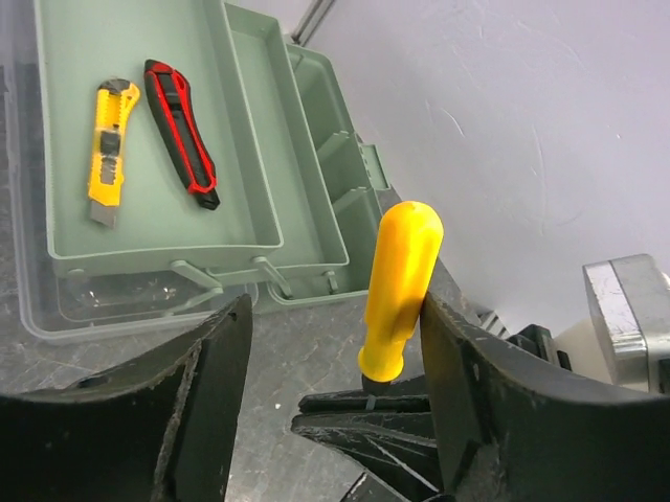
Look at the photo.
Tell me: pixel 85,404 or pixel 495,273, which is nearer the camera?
That's pixel 85,404.
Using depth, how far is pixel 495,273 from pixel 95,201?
0.727 m
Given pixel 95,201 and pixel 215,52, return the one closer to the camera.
Pixel 95,201 sits closer.
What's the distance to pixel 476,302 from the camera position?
I'd say 0.868 m.
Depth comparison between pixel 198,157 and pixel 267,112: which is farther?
Pixel 267,112, I'd say.
